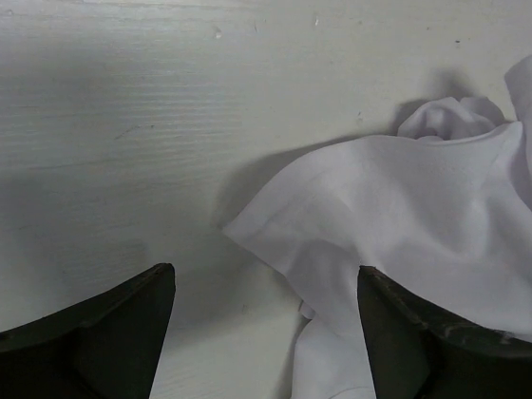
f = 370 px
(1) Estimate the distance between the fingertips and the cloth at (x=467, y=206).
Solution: 9.3cm
